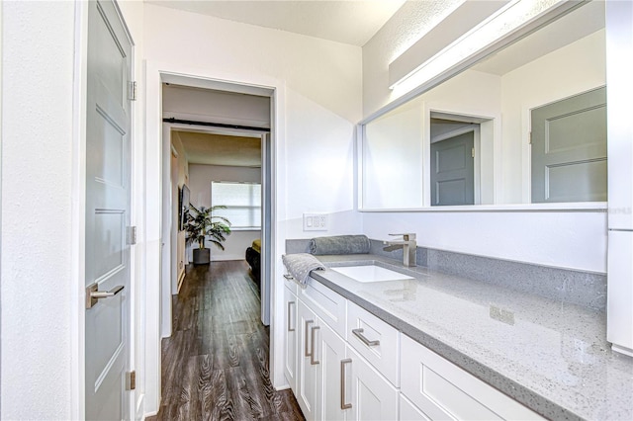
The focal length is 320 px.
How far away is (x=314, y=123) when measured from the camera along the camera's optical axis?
2209 mm

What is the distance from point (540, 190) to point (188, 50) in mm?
1982

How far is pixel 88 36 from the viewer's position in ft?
3.43

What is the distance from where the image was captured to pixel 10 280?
0.62 meters

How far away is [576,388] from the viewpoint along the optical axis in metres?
0.52

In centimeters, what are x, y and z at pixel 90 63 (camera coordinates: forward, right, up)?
(107, -76, 49)

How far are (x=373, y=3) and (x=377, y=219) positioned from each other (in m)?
1.30

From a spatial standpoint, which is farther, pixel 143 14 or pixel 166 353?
pixel 166 353

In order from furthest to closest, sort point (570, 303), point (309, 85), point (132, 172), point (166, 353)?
1. point (166, 353)
2. point (309, 85)
3. point (132, 172)
4. point (570, 303)

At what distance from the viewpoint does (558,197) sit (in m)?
1.06

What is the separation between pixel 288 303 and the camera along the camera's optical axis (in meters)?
2.03

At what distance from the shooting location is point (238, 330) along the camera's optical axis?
3.14m

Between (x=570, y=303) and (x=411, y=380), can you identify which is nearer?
(x=411, y=380)

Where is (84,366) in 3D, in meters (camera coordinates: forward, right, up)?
(1.01, -0.74, -0.49)

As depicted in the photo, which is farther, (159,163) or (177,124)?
(177,124)

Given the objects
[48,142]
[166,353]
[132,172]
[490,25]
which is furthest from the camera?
[166,353]

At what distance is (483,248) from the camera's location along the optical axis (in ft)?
4.47

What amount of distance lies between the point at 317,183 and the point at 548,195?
54.1 inches

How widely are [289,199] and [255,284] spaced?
347 cm

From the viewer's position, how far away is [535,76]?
115 cm

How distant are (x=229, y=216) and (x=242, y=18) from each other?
6.22 meters

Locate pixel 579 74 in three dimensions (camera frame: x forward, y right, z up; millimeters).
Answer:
(1007, 831, 430)

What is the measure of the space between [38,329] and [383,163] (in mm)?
1878
